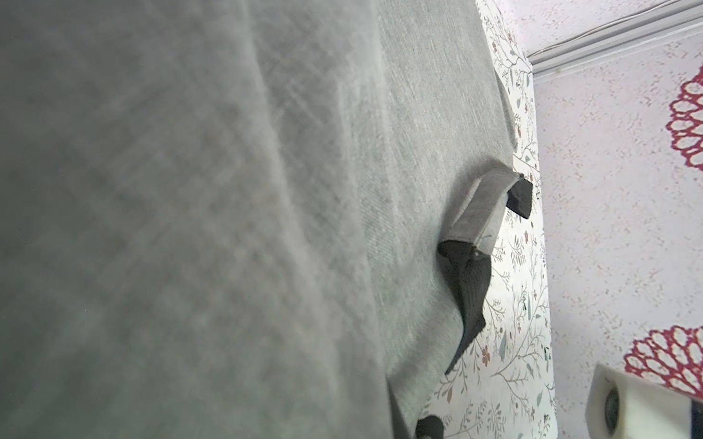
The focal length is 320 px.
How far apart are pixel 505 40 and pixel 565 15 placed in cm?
16.0

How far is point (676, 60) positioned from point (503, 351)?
0.555 metres

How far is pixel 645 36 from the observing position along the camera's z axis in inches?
20.35

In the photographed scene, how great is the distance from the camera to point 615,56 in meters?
0.551

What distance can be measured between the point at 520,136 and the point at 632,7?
0.318 m

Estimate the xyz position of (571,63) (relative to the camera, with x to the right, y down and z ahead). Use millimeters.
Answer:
(426, -284, 588)

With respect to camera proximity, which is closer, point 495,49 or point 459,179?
point 459,179

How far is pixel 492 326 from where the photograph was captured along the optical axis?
31.8 centimetres

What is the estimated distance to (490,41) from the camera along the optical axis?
0.404m

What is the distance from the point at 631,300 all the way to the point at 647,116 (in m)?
0.286

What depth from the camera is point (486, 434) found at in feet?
0.947

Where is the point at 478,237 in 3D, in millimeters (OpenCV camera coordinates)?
(85, 10, 212)

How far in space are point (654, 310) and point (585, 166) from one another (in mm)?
235

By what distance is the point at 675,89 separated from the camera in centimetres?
49.6

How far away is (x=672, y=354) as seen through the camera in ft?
1.533

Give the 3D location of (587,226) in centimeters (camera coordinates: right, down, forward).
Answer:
(41.4, 1.0, 55.3)

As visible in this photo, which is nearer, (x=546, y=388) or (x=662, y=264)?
(x=546, y=388)

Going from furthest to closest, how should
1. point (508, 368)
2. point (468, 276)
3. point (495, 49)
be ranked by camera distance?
point (495, 49), point (508, 368), point (468, 276)

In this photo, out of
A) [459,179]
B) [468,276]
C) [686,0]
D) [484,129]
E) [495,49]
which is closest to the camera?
[468,276]

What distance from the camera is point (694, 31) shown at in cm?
48.6

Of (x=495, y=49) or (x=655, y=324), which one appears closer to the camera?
(x=495, y=49)

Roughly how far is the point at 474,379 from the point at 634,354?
39.1cm

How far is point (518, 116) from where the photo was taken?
1.429ft
